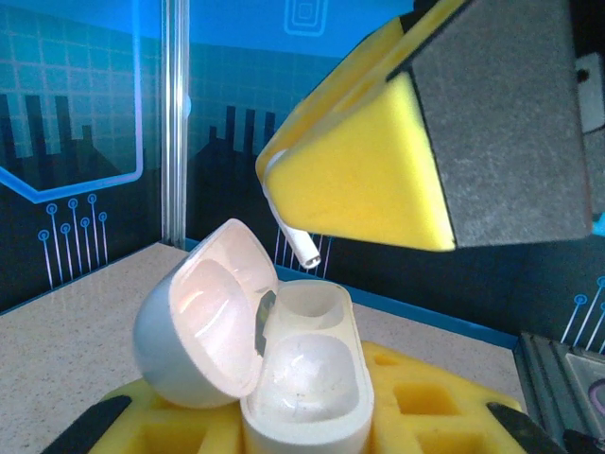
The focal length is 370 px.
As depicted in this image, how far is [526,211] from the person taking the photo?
7.1 centimetres

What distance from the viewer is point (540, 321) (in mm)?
618

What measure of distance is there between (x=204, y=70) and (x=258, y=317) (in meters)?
0.743

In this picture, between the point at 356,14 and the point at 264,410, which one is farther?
the point at 356,14

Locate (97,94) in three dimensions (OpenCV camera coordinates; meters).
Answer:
(-0.338, -0.219, 0.603)

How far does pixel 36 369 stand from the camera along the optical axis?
434 mm

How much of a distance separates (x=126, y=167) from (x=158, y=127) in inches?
4.37

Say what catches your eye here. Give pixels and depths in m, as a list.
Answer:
- thin stem [304, 248]: 0.123 m
- white charging case [307, 378]: 0.060 m

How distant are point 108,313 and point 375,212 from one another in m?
0.580

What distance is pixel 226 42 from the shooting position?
0.683 meters

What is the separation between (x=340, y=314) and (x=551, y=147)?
0.172 ft

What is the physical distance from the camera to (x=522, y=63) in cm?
6.3

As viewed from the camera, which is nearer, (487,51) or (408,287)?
(487,51)

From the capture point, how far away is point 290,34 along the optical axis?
63.6 cm

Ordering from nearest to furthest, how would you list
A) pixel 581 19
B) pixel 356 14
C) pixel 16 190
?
pixel 581 19
pixel 16 190
pixel 356 14

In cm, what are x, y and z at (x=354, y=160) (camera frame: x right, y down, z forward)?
(1.0, -1.3, 7.0)

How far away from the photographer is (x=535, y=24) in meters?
0.061

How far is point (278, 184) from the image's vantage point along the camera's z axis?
0.082 meters
